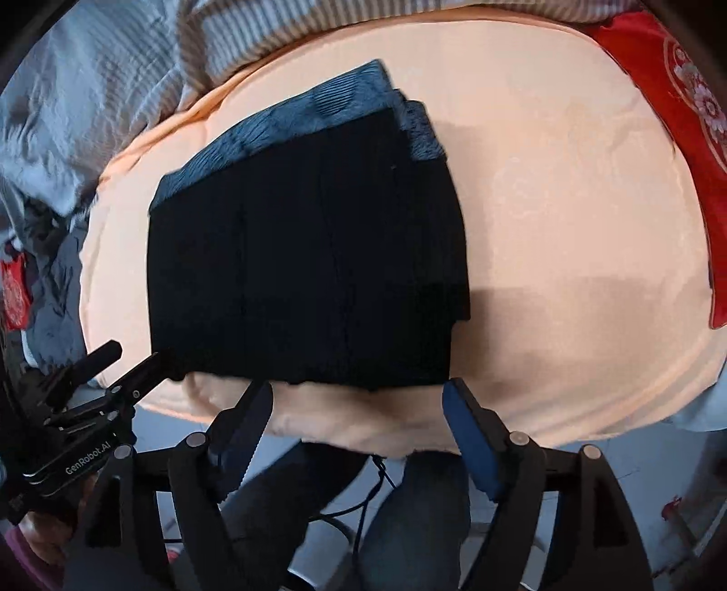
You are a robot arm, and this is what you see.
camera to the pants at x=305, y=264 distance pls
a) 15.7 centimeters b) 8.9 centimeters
a) 15.7 centimeters
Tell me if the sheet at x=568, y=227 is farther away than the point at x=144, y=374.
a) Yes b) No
a) Yes
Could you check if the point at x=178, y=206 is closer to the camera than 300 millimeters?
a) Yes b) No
a) Yes
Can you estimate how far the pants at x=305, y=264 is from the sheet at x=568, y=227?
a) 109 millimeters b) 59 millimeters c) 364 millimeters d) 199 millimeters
d) 199 millimeters
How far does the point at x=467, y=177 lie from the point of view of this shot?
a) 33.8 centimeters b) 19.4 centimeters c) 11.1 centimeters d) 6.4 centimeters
b) 19.4 centimeters
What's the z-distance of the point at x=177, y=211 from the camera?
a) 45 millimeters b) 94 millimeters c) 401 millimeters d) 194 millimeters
d) 194 millimeters
